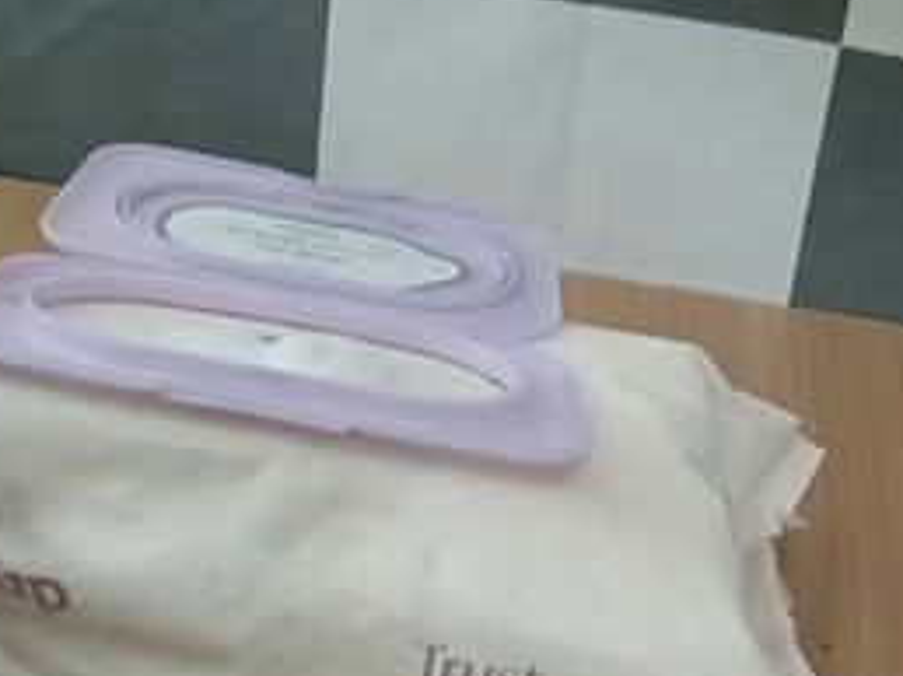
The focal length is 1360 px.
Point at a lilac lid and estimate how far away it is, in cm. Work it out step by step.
Position in the image: (148, 204)
Edge pixels: (63, 188), (557, 289)
Span in pixels = sqrt((557 - 63)^2 + (289 - 188)^2) = 504 px
Physical span: about 11.1 cm
Distance = focal length * physical span / span in pixels = 1360 * 11.1 / 504 = 30.0 cm
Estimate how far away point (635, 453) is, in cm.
24.7
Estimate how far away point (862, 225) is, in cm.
43.1
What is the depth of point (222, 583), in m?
0.213
